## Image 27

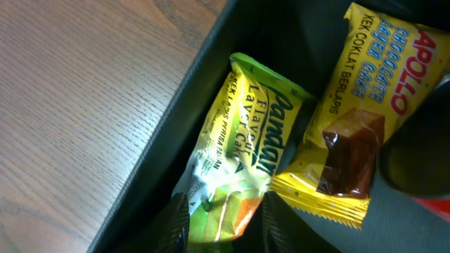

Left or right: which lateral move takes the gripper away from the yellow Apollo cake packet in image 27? left
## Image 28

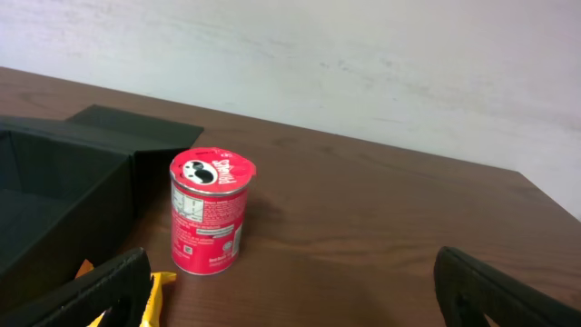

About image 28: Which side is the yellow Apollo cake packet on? left
